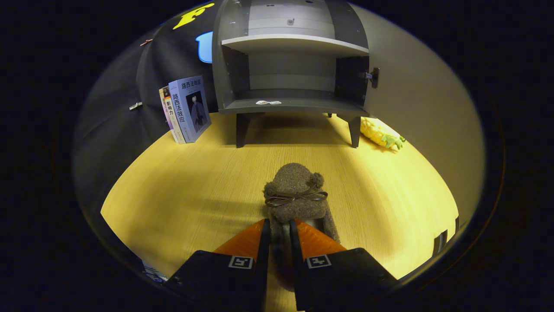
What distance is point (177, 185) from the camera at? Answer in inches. 10.3 in
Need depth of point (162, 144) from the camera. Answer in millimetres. 412 mm
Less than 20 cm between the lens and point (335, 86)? Nope
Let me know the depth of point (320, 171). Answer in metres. 0.297 m
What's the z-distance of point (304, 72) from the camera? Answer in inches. 17.1 in
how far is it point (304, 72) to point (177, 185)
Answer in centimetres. 58.6 cm
